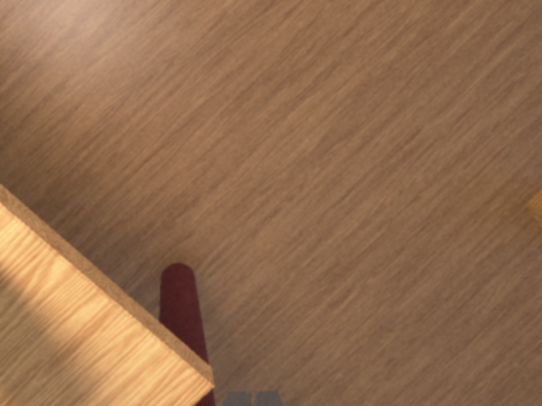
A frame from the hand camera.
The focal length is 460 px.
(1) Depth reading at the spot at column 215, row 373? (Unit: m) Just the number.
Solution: 1.30
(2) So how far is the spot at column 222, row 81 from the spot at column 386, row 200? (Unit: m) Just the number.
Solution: 0.56
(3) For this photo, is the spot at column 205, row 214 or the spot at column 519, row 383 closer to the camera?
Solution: spot at column 205, row 214
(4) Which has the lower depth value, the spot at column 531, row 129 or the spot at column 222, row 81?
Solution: spot at column 222, row 81
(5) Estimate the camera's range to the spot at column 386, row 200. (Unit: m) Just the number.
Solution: 1.30
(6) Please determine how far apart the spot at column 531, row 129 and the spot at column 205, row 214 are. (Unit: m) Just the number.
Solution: 0.97
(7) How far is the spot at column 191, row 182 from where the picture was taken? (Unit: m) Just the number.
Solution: 1.18
